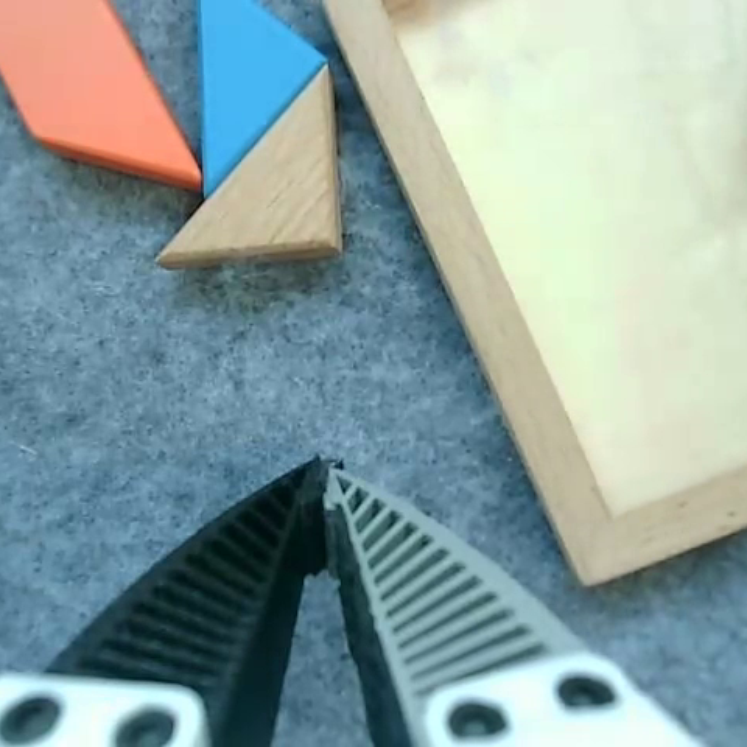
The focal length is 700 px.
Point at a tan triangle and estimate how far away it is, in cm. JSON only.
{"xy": [274, 210], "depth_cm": 12.7}
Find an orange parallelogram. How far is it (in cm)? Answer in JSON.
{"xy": [83, 92], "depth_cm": 13.2}
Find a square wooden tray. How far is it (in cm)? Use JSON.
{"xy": [651, 271], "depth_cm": 12.6}
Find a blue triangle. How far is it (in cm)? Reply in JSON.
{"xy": [257, 63], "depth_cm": 13.0}
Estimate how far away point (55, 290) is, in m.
0.140
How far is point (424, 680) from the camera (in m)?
0.078
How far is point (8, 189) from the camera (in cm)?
14.3
